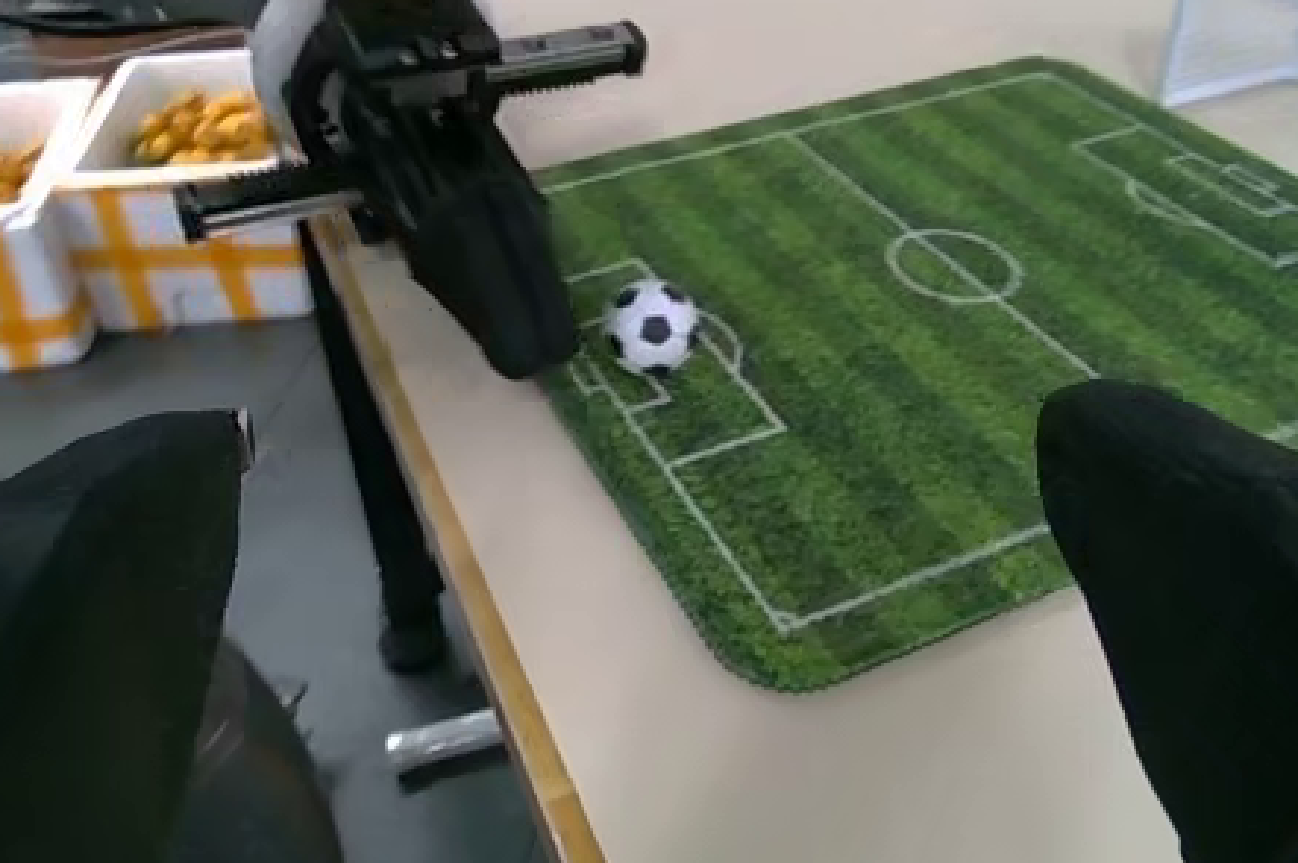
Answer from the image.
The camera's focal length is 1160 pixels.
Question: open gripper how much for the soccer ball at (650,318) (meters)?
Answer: Probably around 0.021 meters.

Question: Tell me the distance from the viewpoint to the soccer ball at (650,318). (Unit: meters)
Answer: Close to 0.270 meters.

